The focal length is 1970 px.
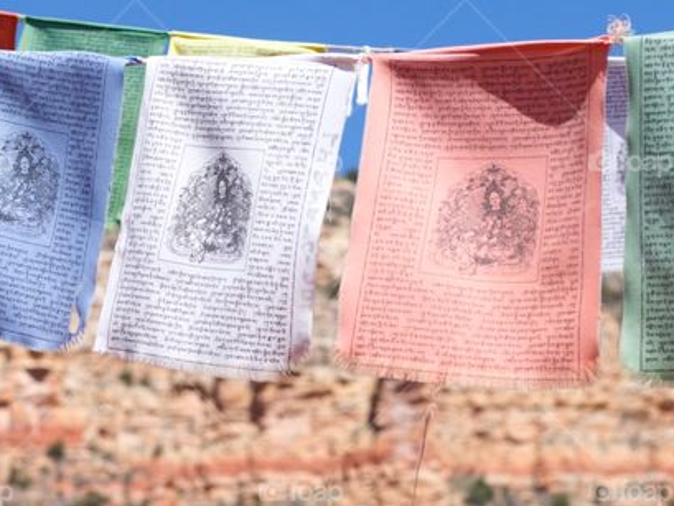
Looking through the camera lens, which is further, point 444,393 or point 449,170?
point 444,393

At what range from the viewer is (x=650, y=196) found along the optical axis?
20.3ft

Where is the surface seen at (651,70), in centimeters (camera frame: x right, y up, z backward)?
(98, 57, -619)

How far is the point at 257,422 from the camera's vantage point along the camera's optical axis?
162ft

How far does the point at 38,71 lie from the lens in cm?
701

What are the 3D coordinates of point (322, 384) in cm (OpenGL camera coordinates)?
(-38, -333, -4994)

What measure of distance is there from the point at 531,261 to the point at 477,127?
50 centimetres

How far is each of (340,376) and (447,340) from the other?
44.1 m

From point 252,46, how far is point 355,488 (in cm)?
4147

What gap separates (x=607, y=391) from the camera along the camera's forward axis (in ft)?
158

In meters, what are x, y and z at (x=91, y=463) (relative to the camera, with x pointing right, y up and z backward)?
(-6.03, -5.18, -48.36)

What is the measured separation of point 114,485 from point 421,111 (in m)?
41.7

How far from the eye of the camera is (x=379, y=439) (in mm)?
48808

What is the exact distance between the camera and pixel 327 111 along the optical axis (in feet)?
21.7

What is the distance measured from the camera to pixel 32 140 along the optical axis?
6989 mm

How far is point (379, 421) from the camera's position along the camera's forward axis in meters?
49.4

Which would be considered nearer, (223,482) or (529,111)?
(529,111)

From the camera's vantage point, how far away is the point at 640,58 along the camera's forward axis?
6.19 m

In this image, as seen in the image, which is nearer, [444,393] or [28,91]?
[28,91]

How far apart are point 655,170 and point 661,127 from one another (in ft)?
0.45

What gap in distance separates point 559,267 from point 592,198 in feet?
0.81
